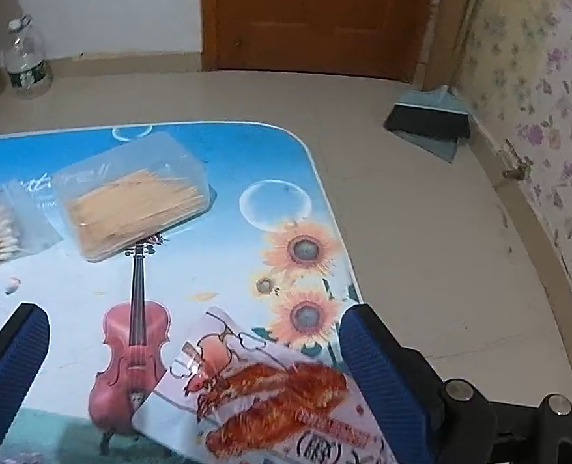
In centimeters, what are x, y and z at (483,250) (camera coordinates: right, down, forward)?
(57.3, 6.4, 104.9)

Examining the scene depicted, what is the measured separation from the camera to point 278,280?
0.23 meters

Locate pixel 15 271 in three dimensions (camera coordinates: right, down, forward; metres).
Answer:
(-0.163, 0.028, 0.204)

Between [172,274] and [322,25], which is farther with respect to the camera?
[322,25]

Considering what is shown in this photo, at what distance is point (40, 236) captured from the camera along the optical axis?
22.5 cm

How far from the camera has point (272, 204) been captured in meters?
0.27

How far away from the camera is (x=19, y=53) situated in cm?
117.2

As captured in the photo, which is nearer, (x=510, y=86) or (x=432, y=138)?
(x=510, y=86)

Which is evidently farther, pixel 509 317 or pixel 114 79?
pixel 114 79

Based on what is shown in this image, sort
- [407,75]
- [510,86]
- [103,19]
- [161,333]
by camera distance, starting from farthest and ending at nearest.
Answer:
1. [407,75]
2. [103,19]
3. [510,86]
4. [161,333]

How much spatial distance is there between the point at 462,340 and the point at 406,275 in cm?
22.0

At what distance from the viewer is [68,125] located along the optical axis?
1179 millimetres

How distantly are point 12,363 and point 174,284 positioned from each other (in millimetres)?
142

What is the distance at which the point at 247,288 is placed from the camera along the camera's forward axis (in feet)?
0.74

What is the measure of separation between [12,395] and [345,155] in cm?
122.3

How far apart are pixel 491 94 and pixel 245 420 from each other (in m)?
1.40

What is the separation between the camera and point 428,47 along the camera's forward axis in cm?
146.1

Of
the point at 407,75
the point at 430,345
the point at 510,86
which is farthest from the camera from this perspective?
the point at 407,75

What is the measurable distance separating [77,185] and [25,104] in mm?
1366

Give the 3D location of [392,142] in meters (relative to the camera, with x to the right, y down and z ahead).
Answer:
(0.375, -0.296, 1.316)

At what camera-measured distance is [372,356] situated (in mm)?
98

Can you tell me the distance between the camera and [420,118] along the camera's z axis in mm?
1282

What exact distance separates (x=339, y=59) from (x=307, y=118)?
385 millimetres
